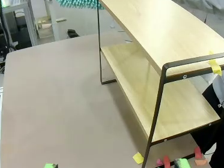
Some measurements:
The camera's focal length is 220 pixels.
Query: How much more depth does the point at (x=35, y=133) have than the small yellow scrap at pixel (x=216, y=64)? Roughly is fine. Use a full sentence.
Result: With the small yellow scrap at pixel (x=216, y=64) set to zero depth, the point at (x=35, y=133) sits at 29 centimeters.
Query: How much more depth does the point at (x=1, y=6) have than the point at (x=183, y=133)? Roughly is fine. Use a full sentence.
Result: With the point at (x=183, y=133) set to zero depth, the point at (x=1, y=6) sits at 138 centimeters.
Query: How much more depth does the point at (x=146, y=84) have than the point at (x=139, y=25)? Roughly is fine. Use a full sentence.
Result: With the point at (x=139, y=25) set to zero depth, the point at (x=146, y=84) sits at 13 centimeters.
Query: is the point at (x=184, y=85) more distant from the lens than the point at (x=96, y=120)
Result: Nope.
